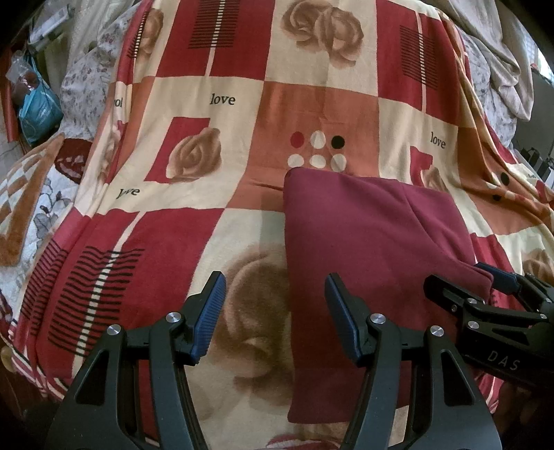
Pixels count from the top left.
* **the maroon garment at 364,235-pixel 120,174 closer to camera:** The maroon garment at 364,235.
* **distance camera to pixel 233,49:** 331mm.
* **sensor-to-pixel 454,205 distance:** 190mm.
* **range to pixel 226,199:** 299mm.
* **pixel 110,152 range from camera:** 333mm.
* **pixel 170,318 depth value:** 71mm.
